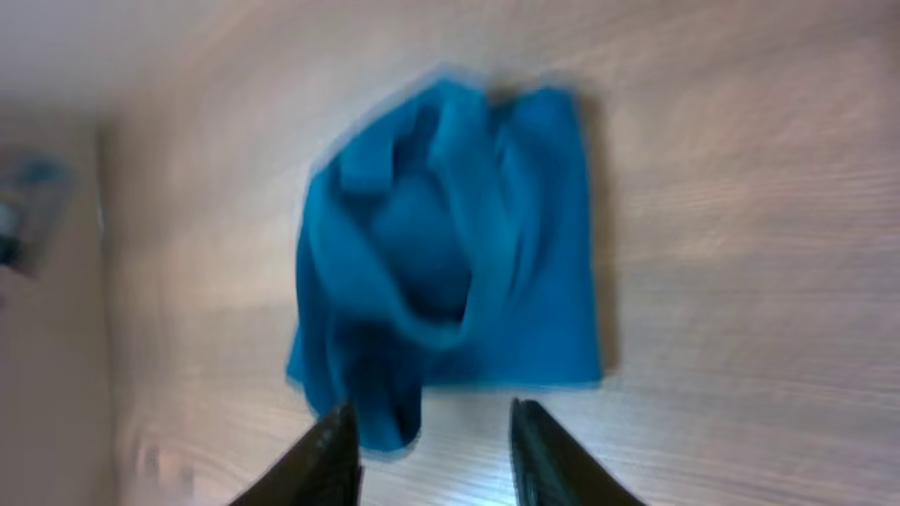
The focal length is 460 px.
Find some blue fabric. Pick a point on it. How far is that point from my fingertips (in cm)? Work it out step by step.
Where the fingertips would meet: at (444, 419), depth ≈ 9.5 cm
Blue fabric: at (445, 287), depth ≈ 32.4 cm
Ahead = object depth − fingertip depth = 32.4 − 9.5 = 22.9 cm
Right of the fingertips ≈ 0.0 cm
Down from the fingertips ≈ -1.0 cm
Total distance = √(ahead² + right² + down²) = √(22.9² + 0.0² + (-1.0)²) = 22.9 cm
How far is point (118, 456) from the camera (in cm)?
83.0
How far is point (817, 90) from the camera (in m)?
0.232
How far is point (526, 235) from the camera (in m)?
0.296
